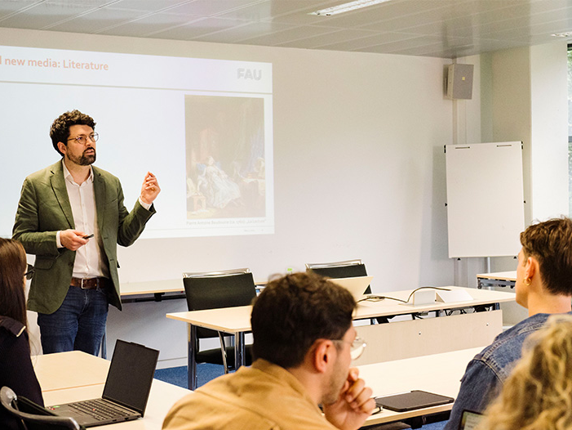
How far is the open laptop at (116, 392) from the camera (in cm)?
274.4
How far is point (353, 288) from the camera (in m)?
4.85
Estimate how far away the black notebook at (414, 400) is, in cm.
283.8
